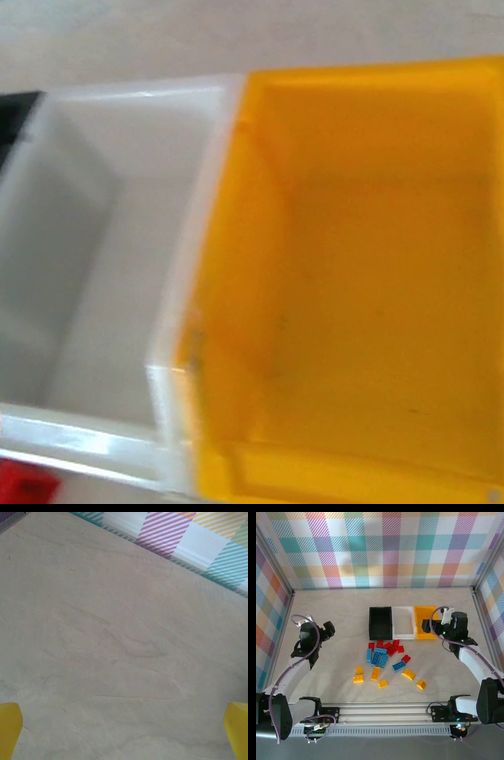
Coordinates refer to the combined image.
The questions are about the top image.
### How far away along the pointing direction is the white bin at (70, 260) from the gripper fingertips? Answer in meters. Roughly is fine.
0.19

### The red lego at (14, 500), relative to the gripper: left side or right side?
left

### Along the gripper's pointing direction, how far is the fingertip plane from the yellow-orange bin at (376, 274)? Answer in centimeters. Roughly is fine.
16

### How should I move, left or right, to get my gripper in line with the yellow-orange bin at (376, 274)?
right

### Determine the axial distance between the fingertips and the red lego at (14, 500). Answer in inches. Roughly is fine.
3

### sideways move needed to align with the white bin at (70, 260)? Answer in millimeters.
left 109

